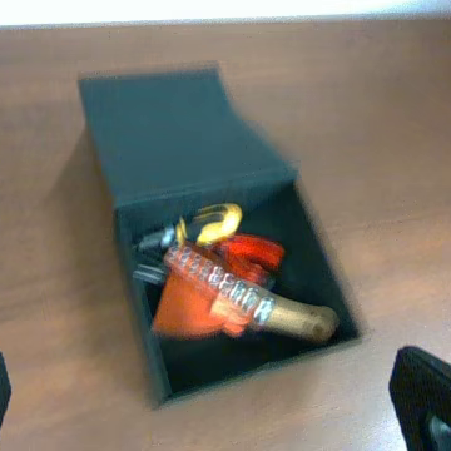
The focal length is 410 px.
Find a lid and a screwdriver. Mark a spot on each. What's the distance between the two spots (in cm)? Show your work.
Lid: at (178, 145), depth ≈ 48.3 cm
Screwdriver: at (214, 223), depth ≈ 44.1 cm
Gap across the image ≈ 10.1 cm
Depth gap = 48.3 − 44.1 = 4.2 cm
Distance = √(gap across the image² + depth gap²) = √(10.1² + 4.2²) = 10.9 cm
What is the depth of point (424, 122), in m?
0.640
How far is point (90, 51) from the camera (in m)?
0.571
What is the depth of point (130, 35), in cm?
60.1
